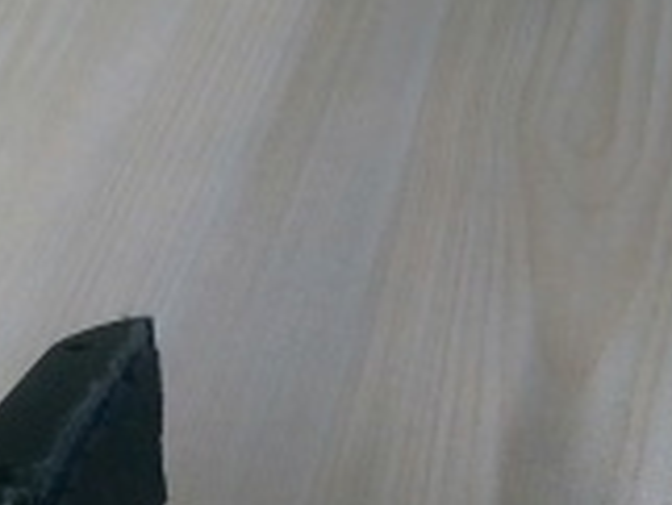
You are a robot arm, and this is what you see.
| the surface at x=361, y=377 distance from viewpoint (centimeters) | 15.4 |
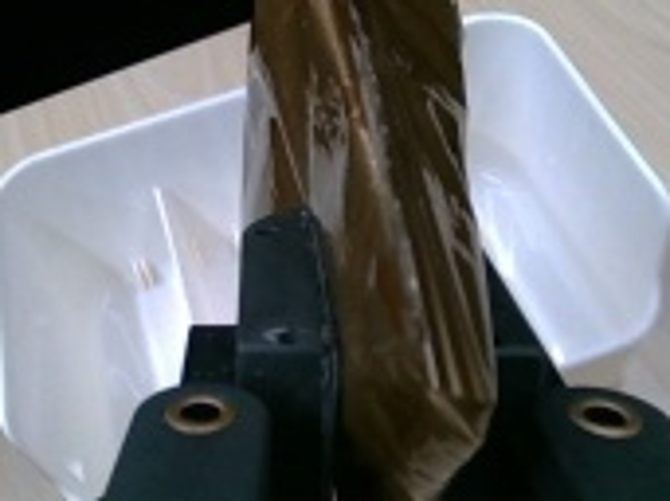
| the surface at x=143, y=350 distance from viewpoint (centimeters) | 38.9 |
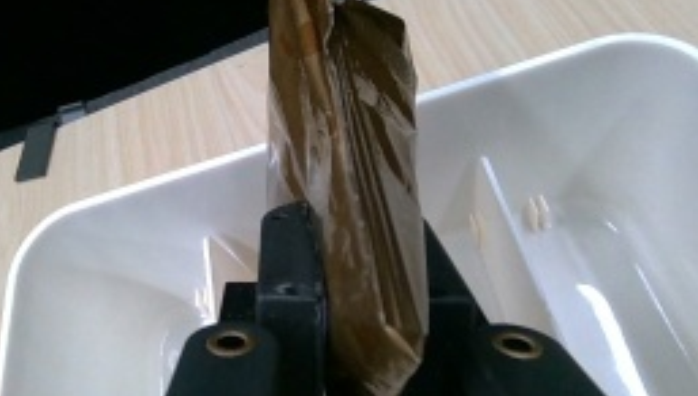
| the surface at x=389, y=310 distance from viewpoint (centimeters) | 6.8 |
